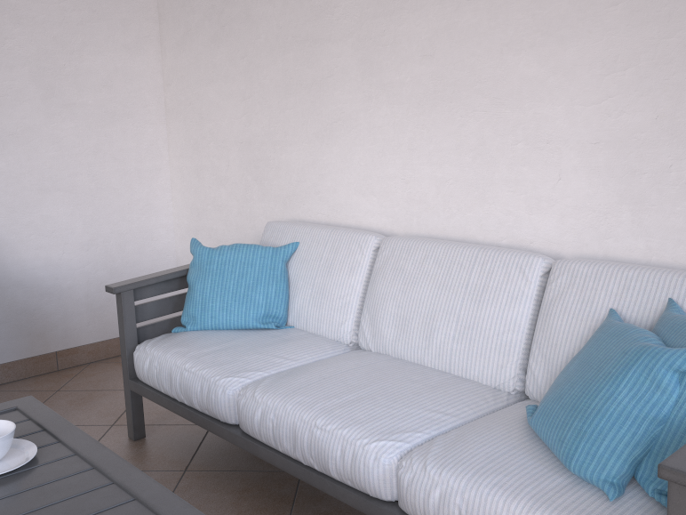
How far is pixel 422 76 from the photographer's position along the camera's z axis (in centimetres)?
268

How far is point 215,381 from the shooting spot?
2.45m

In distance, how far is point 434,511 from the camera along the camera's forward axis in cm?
176

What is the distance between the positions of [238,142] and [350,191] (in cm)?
77

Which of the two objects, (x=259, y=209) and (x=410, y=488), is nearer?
(x=410, y=488)

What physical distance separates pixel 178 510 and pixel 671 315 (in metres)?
1.15

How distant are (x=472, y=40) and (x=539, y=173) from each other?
0.48 m

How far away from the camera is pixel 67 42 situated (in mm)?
3647

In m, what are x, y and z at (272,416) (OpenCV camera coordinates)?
(-0.20, 0.44, 2.20)

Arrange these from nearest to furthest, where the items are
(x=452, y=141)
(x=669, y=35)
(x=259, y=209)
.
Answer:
(x=669, y=35)
(x=452, y=141)
(x=259, y=209)

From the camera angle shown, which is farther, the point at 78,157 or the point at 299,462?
the point at 78,157

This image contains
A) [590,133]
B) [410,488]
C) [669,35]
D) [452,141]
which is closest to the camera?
[410,488]

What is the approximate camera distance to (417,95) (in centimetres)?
271

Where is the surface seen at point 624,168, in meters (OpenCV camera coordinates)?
(0.77, -0.24, 2.19)

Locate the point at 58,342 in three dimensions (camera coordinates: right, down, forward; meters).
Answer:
(-1.38, 0.41, 3.79)

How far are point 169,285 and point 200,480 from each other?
766mm

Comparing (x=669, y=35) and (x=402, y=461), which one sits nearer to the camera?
(x=402, y=461)

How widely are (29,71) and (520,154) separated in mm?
2330

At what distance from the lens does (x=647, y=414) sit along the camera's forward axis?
1584mm

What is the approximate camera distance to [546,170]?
237 centimetres

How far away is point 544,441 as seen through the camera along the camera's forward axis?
1.78 m

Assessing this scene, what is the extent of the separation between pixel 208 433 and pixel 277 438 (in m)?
0.88

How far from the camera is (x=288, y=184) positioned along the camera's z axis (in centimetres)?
333
